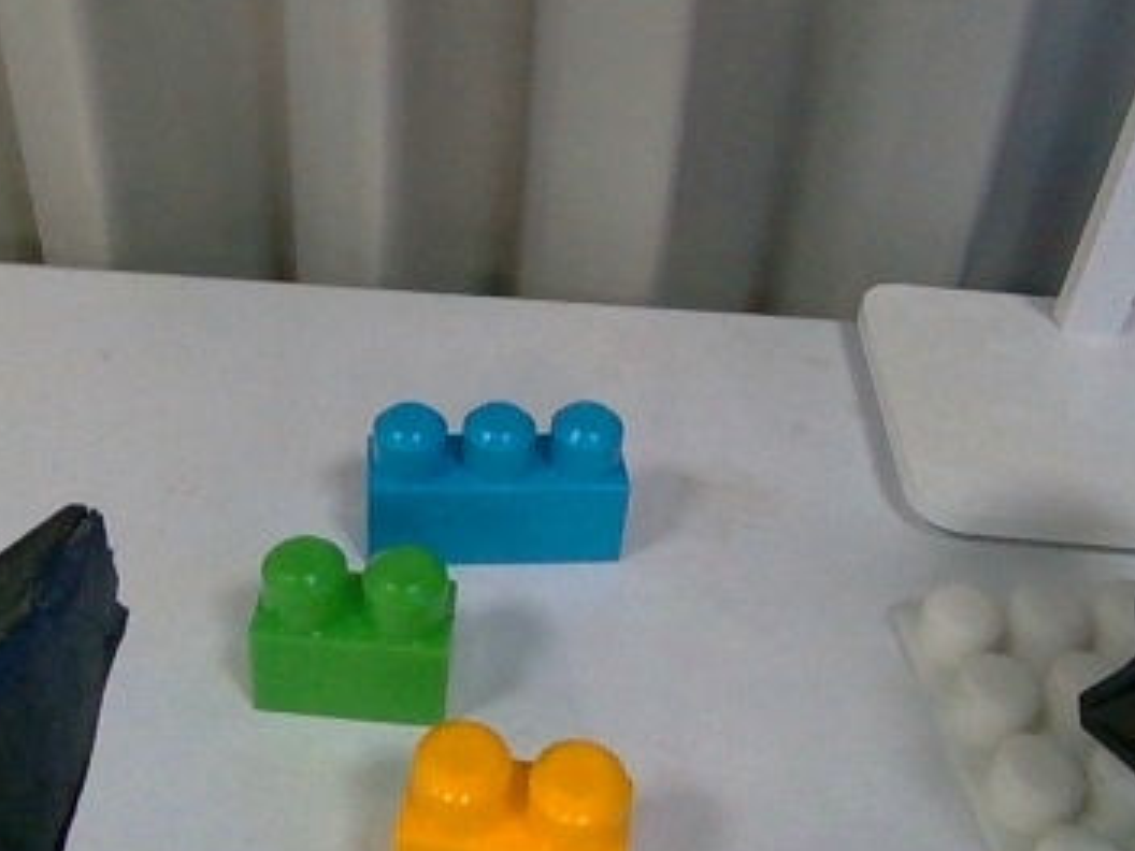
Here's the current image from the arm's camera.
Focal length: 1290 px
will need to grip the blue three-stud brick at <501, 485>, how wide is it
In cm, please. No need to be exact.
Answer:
6 cm.
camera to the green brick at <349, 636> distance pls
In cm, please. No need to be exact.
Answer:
41 cm.
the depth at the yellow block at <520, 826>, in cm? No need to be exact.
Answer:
35 cm.
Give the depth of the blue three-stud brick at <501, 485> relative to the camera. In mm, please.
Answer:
471 mm.
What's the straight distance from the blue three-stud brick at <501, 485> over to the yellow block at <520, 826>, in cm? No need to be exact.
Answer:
14 cm.
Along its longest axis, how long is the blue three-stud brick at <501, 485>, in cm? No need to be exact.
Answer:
10 cm.
